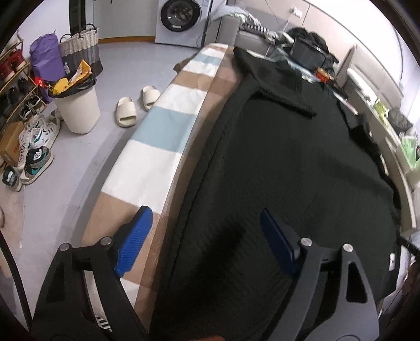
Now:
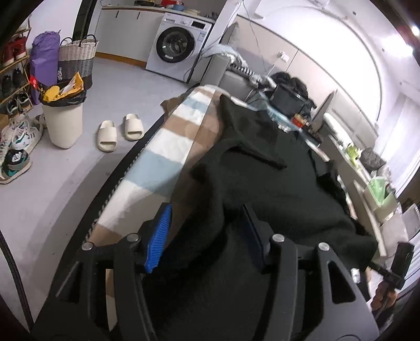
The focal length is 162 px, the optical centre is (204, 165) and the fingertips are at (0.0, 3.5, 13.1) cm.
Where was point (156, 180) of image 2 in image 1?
[167, 135]
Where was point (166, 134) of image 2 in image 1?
[176, 88]
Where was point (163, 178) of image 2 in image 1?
[175, 132]
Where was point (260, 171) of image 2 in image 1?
[288, 119]
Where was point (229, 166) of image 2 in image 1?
[251, 113]
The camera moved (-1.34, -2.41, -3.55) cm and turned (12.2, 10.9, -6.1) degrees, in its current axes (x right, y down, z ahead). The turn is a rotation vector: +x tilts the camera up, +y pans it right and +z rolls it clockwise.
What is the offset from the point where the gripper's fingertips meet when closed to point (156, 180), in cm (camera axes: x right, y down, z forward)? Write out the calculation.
Match in image 1: (167, 135)
Lens distortion: small
With the camera's turn undone = (167, 135) rotated by (-12.2, -10.9, 6.1) degrees = (136, 163)
Parallax in x = 136 - 156 = -20 px
Pixels from centre = 136 - 204 = -68 px
Depth = (focal length * move right - pixels from centre * move ahead) / parallax = (162 * (-1.34) - (-68) * (-3.55)) / (-20) = (-217.08 - 241.4) / (-20) = -458.48 / (-20) = 22.9 cm
Right of the camera ~ -7.0 cm
Down from the camera ~ 2.1 cm
From the fingertips = (right, down, depth) - fingertips = (-7.0, 2.1, 22.9) - (0.0, 3.5, 13.1) = (-7.0, -1.4, 9.8) cm
Would closing now pinch that exact spot? no
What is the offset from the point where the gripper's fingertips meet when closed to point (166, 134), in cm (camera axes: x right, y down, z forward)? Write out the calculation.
Match in image 1: (176, 88)
Lens distortion: too large to triangulate
Depth ~ 30.6 cm
Right of the camera ~ -7.4 cm
Down from the camera ~ -6.2 cm
From the fingertips = (right, down, depth) - fingertips = (-7.4, -6.2, 30.6) - (0.0, 3.5, 13.1) = (-7.4, -9.7, 17.5) cm
Would closing now pinch that exact spot? no
